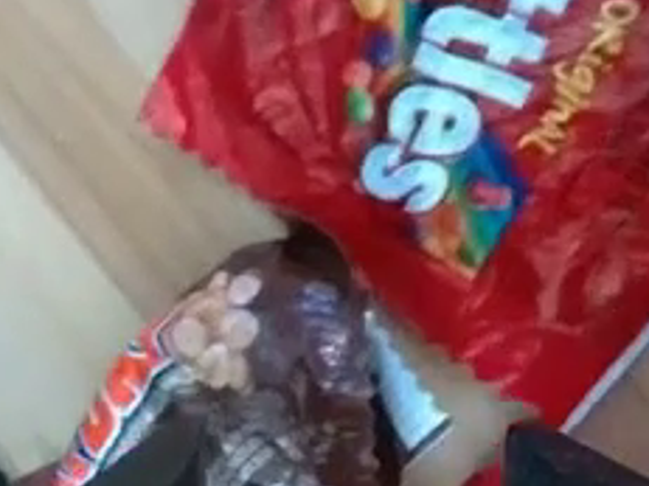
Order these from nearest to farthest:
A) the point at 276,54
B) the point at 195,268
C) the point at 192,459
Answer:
the point at 192,459, the point at 276,54, the point at 195,268

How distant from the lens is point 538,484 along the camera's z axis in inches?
3.63

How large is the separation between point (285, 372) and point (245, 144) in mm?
30

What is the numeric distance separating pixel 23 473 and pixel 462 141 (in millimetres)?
124

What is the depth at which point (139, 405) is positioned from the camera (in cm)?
12.4

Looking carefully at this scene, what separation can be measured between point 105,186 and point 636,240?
0.081 metres

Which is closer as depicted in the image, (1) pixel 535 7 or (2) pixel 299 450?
(1) pixel 535 7

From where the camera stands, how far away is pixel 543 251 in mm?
104

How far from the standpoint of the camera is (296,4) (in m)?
0.108

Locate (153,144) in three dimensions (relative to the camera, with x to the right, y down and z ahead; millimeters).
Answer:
(-25, -14, 135)

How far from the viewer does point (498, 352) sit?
0.365 feet

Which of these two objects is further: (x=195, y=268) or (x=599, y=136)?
(x=195, y=268)

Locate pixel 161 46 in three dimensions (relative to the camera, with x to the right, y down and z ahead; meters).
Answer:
(-0.023, -0.027, 0.128)

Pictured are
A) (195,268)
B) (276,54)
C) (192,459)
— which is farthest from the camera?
(195,268)

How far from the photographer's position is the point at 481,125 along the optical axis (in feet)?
0.334

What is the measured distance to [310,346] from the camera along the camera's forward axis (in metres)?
0.115

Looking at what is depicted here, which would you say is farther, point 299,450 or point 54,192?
point 54,192

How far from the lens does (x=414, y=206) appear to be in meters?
0.110

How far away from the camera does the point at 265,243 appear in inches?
4.89

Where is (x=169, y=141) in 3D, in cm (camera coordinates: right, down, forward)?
(-2.2, -1.4, 13.3)

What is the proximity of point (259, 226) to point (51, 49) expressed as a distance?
1.69 inches

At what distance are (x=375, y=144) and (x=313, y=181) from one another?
0.036ft

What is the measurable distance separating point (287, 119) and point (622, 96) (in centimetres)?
4.0
